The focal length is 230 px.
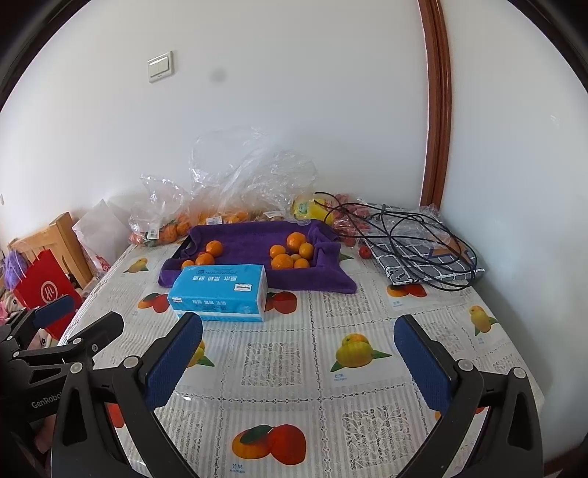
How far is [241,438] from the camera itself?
0.187 meters

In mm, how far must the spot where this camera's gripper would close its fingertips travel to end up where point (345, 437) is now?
190

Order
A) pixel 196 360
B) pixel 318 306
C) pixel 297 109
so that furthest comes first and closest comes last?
1. pixel 297 109
2. pixel 318 306
3. pixel 196 360

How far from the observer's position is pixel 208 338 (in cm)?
31.5

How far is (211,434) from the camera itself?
0.187 metres

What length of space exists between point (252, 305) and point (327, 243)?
204mm

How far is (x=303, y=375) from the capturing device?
26.0 cm

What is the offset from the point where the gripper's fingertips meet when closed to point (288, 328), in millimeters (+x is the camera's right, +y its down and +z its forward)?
(-16, 83, 204)

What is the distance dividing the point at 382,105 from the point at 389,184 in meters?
0.251

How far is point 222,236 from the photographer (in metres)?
0.571

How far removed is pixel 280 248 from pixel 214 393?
310 millimetres

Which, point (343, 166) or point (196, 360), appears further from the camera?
point (343, 166)

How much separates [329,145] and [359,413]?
62.4 cm

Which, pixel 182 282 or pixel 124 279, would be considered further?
pixel 124 279

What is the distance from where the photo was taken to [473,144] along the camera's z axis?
16.00 inches

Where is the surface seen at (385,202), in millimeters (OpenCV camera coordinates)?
(281, -156, 688)

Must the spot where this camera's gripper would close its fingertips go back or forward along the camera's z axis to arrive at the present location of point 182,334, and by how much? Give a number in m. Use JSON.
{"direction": "back", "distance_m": 0.043}

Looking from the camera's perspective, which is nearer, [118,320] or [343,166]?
[118,320]

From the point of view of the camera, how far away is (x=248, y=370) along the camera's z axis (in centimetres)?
26.7

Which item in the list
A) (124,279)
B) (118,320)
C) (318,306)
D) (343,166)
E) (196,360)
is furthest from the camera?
(343,166)

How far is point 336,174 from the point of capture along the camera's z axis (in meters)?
0.642

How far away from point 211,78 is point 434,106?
64.7cm

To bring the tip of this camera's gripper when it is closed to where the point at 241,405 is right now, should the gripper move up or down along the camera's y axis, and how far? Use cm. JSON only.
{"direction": "down", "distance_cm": 15.2}

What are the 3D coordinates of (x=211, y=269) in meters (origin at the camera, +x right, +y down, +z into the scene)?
(-0.149, 0.032, 0.367)

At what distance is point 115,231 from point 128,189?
16.3cm

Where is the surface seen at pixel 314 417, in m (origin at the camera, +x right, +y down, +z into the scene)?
(0.018, 0.194, 0.211)

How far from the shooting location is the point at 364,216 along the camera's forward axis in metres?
0.554
